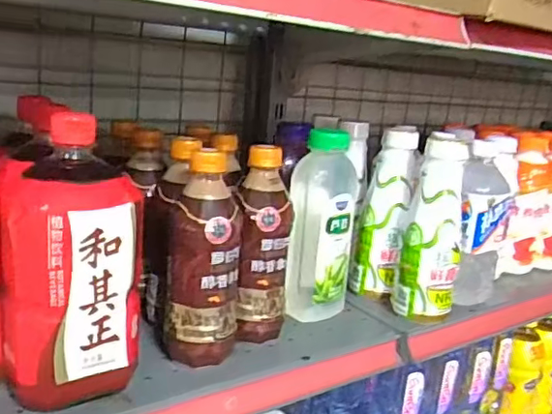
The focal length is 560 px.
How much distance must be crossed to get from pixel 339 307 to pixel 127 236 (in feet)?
0.933

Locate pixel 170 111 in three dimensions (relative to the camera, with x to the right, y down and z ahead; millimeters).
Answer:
(-128, -116, 685)

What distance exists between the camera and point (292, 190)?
583mm

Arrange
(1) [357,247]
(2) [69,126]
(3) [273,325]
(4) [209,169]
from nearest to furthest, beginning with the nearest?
(2) [69,126]
(4) [209,169]
(3) [273,325]
(1) [357,247]

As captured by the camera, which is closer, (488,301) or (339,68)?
(488,301)

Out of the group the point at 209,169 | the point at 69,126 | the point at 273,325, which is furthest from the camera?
the point at 273,325

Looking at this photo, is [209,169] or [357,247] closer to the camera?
[209,169]

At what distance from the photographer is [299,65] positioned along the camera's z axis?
2.290 feet

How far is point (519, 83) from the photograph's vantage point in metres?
1.049

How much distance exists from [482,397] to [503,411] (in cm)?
9.8

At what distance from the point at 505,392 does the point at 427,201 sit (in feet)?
1.360

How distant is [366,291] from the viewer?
0.664 meters

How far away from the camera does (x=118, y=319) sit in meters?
0.423

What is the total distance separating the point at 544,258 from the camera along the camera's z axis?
83.3 cm

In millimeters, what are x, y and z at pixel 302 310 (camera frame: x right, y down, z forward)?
(28, 110, 596)

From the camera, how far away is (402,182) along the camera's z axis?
2.106ft

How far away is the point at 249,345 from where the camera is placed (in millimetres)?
533

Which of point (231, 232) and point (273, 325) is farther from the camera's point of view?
point (273, 325)

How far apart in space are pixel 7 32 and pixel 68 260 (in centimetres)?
29.7

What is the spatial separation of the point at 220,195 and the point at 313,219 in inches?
5.16

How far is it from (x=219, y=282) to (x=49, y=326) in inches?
5.41

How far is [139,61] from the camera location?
65.6 centimetres

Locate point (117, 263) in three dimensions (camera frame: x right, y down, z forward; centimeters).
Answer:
(-11.6, 4.2, 41.4)
